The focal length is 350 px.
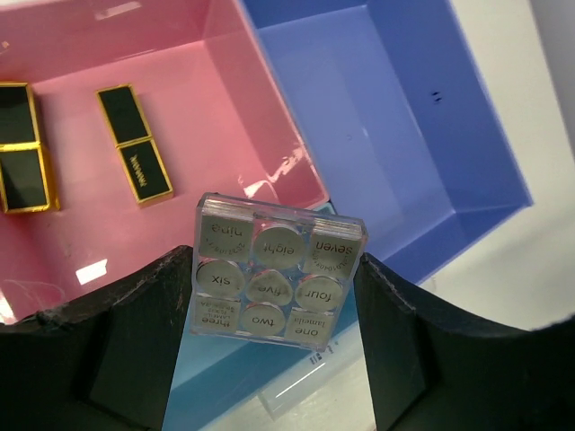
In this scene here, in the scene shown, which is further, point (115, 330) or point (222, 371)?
point (222, 371)

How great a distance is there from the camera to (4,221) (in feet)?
0.615

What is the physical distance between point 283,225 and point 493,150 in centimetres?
23.3

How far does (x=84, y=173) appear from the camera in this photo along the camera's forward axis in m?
0.225

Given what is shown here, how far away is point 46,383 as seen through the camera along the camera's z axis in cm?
6.0

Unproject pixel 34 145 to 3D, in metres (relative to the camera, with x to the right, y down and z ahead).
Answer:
(-0.144, -0.042, 0.198)

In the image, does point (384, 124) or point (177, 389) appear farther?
point (384, 124)

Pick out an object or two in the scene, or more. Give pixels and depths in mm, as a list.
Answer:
- white grid palette (280, 235): 133 mm

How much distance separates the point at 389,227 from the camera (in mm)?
310

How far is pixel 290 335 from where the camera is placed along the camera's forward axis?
0.506 feet

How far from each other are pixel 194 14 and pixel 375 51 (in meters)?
0.174

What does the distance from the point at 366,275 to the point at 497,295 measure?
299mm

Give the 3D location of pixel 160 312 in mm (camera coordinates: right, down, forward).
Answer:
(-40, 29, 110)

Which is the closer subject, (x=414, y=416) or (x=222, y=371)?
(x=414, y=416)

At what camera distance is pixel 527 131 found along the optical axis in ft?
1.309

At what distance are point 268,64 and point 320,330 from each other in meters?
0.151

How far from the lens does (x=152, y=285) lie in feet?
0.340

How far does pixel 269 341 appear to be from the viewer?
15.6cm
